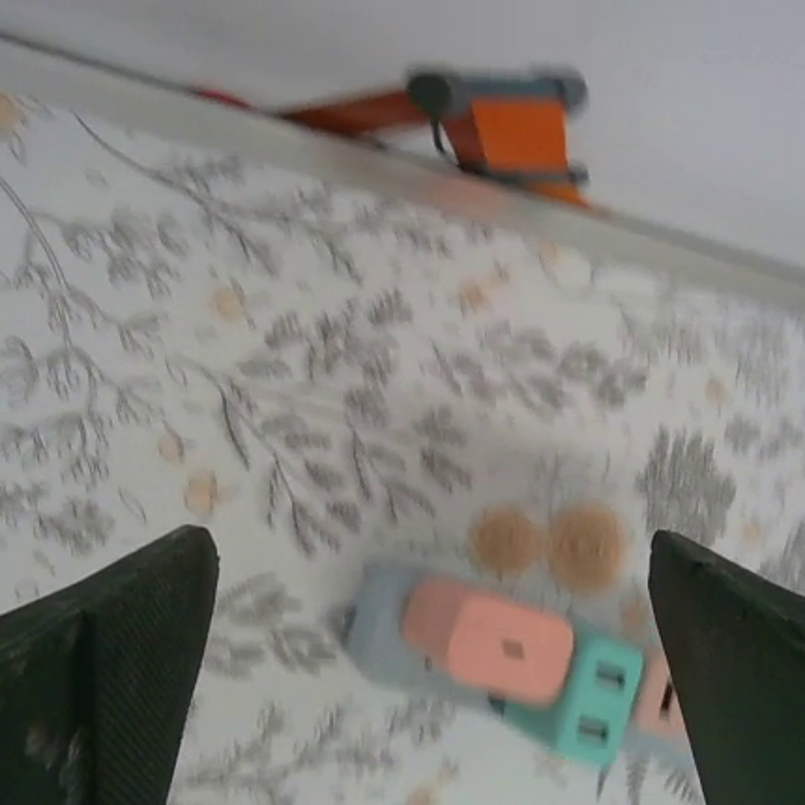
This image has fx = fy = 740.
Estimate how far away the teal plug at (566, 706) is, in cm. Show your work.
Real span ~ 4.0 cm
Edge pixels: (546, 746), (605, 633)
Apparent span = sqrt((605 - 546)**2 + (746 - 633)**2) = 127 px
Depth = focal length * real span / apparent span = 740 * 4.0 / 127 = 23.3 cm
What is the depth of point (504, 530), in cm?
30.4
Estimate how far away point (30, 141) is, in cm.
23.7
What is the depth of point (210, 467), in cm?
25.9
